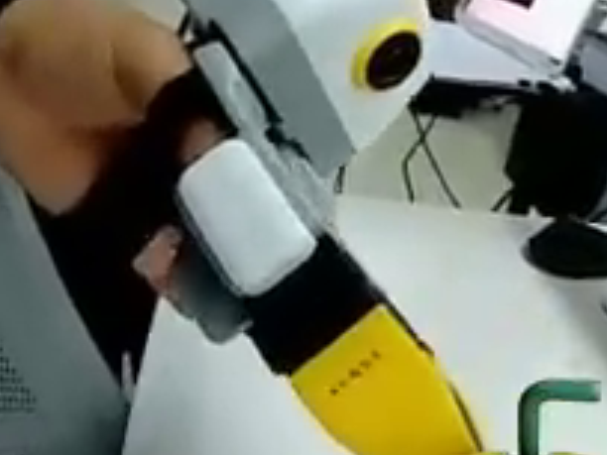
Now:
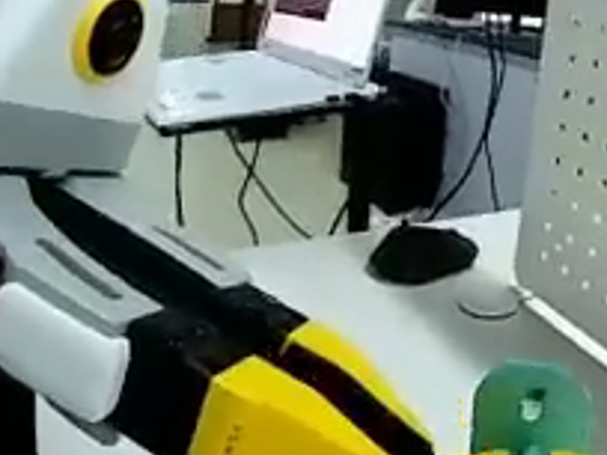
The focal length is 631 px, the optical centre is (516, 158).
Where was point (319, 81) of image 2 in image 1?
[514, 65]
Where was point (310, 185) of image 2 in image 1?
[475, 167]
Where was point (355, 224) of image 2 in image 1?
[515, 210]
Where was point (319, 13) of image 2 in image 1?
[525, 0]
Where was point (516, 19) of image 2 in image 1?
out of view
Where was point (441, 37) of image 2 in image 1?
out of view
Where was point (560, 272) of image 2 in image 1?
out of view
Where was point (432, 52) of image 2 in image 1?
out of view
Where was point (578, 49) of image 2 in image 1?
out of view
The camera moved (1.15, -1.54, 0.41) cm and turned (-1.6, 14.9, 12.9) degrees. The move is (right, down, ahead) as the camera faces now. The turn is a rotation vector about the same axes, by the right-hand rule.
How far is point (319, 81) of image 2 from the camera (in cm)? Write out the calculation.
In image 1: (514, 65)
Lens distortion: too large to triangulate
Depth by eye ≈ 72.9 cm
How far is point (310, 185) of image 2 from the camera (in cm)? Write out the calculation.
In image 1: (475, 167)
Lens distortion: too large to triangulate
Depth by eye ≈ 290.8 cm
